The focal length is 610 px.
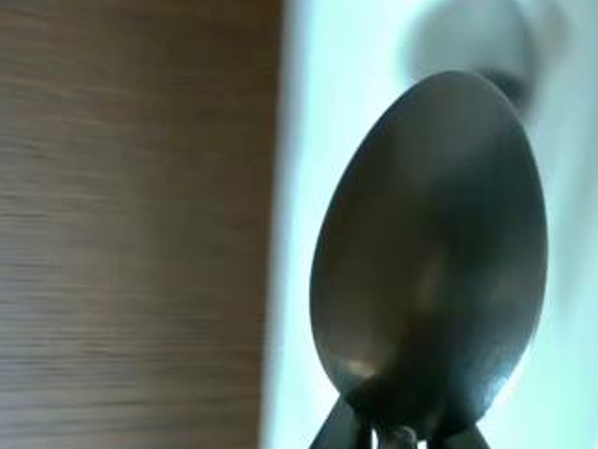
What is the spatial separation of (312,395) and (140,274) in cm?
7.0

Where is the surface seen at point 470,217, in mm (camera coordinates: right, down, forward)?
(20, -1, 68)

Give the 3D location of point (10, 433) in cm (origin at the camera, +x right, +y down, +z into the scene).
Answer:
(-8.8, 6.5, 20.8)

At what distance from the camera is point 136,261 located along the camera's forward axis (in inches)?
7.02

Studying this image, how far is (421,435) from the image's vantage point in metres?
0.079

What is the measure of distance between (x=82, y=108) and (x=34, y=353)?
0.079 meters

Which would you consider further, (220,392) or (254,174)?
(220,392)

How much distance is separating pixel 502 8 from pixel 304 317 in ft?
0.349

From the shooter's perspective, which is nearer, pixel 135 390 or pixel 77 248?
pixel 77 248

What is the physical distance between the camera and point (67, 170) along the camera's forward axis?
16.4 centimetres

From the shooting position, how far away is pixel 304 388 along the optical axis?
0.204 m

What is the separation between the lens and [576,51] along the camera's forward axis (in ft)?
0.472

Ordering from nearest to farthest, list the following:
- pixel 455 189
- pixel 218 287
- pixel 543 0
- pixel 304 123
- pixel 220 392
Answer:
pixel 455 189, pixel 543 0, pixel 304 123, pixel 218 287, pixel 220 392

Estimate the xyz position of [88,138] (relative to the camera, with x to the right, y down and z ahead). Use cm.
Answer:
(-5.1, -2.1, 16.0)

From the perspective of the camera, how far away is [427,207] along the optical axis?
68 millimetres

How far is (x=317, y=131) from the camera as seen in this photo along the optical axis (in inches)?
6.29

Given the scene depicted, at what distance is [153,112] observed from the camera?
15.7 cm

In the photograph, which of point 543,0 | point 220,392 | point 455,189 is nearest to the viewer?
point 455,189

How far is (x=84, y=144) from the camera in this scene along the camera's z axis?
0.161 m

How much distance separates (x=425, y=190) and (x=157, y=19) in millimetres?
100

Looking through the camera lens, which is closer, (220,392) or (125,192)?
(125,192)

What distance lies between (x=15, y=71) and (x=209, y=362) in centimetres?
9.8
